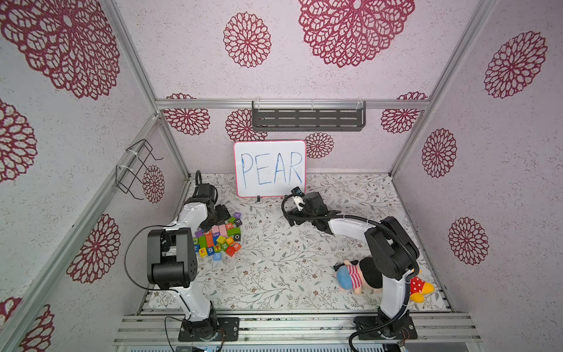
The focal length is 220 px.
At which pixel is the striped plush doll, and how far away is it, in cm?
(349, 276), 80.7 cm
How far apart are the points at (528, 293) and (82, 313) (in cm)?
124.9
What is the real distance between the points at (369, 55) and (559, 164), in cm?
63.8
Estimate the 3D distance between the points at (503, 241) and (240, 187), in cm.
99.3
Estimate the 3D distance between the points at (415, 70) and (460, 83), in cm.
16.5
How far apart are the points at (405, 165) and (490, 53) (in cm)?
57.1
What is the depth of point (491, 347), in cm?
70.8
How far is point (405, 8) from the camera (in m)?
0.718
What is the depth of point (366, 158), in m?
1.222
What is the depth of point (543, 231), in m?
0.568
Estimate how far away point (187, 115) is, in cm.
100.2
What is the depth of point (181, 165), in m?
1.198
